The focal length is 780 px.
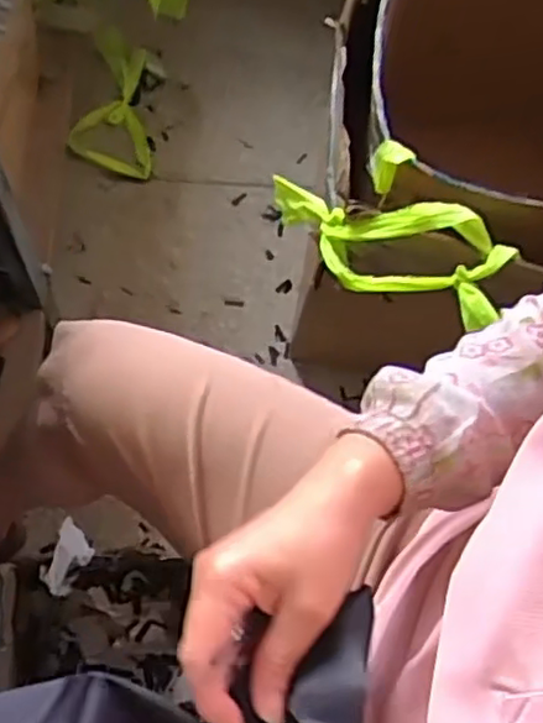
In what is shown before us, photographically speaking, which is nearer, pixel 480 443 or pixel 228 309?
pixel 480 443

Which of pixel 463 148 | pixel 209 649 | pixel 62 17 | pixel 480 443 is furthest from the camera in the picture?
pixel 463 148

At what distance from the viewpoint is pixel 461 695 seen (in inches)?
13.92

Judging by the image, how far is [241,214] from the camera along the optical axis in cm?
142.5

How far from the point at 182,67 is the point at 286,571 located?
131.9 centimetres

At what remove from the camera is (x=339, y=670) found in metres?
0.387

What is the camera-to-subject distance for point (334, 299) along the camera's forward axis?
48.92 inches

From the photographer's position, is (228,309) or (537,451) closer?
(537,451)

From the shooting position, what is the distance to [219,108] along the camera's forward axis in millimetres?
1505

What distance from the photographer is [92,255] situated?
1.355 meters

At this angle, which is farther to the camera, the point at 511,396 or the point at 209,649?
the point at 511,396

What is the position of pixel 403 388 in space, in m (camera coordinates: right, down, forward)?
(0.074, 0.015, 0.441)

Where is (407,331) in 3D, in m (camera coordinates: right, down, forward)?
(0.232, -0.050, 1.353)

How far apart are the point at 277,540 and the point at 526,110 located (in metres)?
1.289

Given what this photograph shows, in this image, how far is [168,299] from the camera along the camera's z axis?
1.340 meters

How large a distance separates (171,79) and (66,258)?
41.0 cm

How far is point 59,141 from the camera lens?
1381 mm

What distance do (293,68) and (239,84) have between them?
12.7cm

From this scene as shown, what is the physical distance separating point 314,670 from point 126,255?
1.069 metres

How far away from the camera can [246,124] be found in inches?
58.47

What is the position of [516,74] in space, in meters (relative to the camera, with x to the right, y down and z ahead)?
(0.421, -0.493, 1.394)

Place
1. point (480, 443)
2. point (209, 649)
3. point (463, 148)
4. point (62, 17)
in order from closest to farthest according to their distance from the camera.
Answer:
point (209, 649) < point (480, 443) < point (62, 17) < point (463, 148)

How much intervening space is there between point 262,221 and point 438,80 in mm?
371
